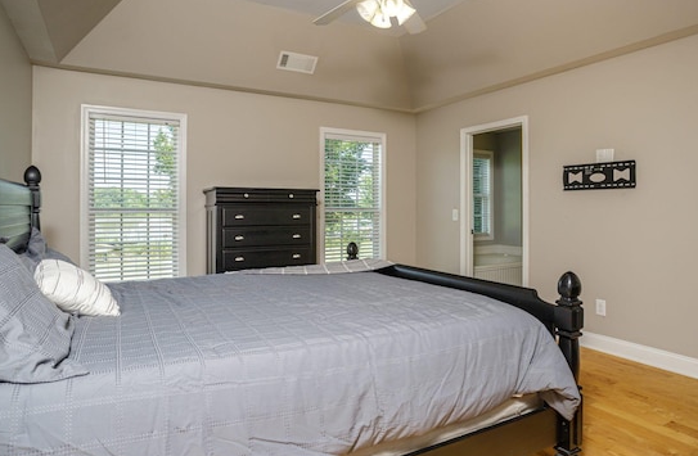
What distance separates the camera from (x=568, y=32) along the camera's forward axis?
11.6 feet

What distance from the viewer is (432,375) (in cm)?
157

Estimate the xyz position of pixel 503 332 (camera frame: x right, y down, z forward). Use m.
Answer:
(0.60, 0.41, 1.76)

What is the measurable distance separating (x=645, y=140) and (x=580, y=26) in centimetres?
102

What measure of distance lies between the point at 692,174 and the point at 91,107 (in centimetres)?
487

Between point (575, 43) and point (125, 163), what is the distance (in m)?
4.08

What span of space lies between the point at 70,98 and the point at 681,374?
5363 millimetres

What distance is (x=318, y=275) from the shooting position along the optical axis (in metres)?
3.00

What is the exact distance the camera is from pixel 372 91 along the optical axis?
5.15 m

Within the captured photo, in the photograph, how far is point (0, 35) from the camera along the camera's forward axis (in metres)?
2.84

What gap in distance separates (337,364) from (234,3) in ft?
11.7

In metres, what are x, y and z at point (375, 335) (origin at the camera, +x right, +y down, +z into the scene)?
(0.09, 0.37, 1.54)

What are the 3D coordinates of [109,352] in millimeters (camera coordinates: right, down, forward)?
(-693, 362, 1327)

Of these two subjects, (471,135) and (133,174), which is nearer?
(133,174)

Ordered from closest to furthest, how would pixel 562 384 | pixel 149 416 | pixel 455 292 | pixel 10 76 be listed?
pixel 149 416, pixel 562 384, pixel 455 292, pixel 10 76

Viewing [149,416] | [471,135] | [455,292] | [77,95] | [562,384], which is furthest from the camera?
[471,135]

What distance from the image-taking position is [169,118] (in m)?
4.39

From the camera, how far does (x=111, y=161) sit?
13.8 feet

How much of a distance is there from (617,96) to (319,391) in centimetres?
352

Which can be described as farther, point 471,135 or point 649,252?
point 471,135

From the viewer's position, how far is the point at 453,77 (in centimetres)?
470

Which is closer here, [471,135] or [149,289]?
[149,289]

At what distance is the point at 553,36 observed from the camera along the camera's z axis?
12.0 feet
